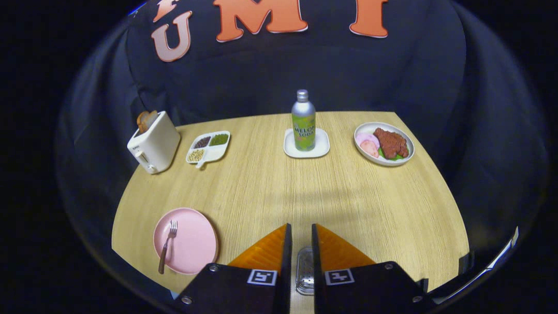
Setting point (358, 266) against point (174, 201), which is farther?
point (174, 201)

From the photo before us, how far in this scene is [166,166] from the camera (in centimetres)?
53.4

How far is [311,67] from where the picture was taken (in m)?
0.560

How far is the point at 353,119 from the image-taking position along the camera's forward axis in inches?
23.17

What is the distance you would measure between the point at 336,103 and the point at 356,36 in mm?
352

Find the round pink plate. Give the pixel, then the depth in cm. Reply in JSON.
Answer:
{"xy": [194, 244], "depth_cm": 31.8}

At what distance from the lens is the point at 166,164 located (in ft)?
1.744

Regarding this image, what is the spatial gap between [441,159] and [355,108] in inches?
28.07

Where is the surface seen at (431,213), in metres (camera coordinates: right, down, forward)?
(0.362, 0.160, 0.261)

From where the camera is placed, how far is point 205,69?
626mm

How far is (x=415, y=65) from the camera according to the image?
0.418m

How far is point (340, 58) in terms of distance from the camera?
1.655 feet

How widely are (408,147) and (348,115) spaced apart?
11.17 inches

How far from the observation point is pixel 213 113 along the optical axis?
833mm

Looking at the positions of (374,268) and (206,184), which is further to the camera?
(206,184)

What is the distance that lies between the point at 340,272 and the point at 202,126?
2.680 ft

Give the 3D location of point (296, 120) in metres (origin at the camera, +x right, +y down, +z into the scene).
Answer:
(0.043, -0.105, 0.413)

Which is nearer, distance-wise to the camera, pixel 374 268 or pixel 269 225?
pixel 374 268
